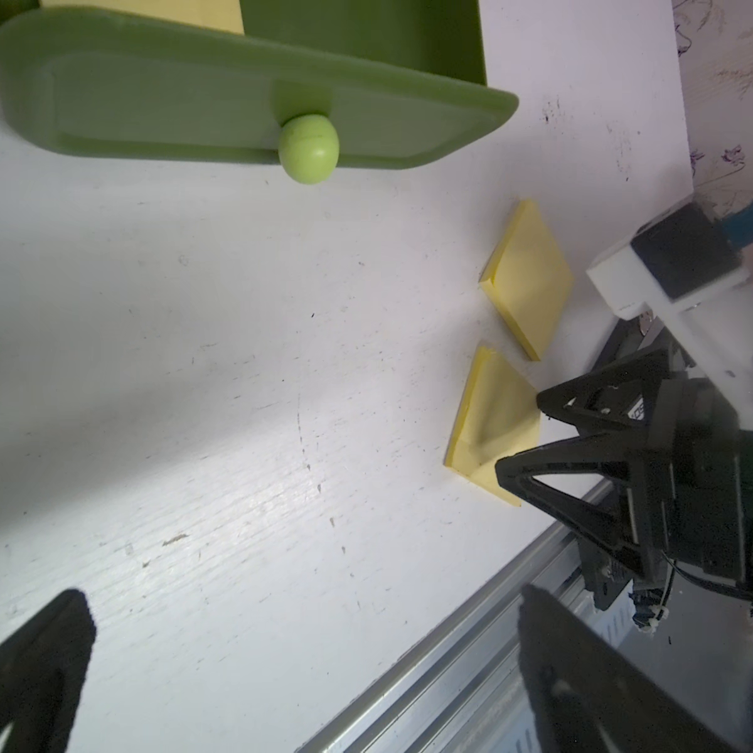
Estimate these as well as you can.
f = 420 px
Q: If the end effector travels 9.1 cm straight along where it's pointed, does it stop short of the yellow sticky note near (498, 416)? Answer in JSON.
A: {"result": true}
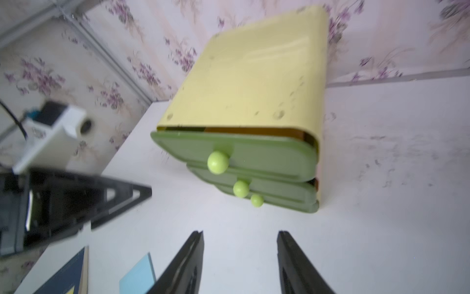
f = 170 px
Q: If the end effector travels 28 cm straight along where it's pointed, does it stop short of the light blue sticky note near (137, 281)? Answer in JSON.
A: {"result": false}
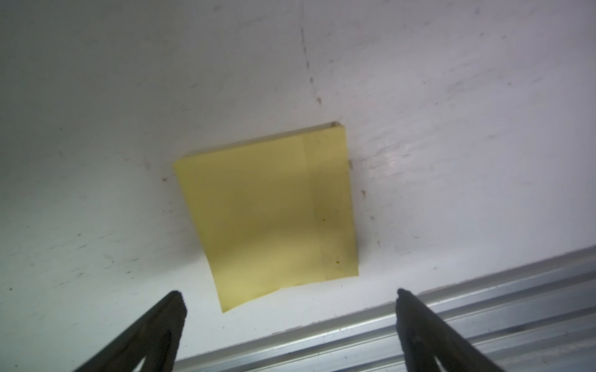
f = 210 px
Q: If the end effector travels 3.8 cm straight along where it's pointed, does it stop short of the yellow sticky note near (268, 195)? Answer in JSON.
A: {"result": false}
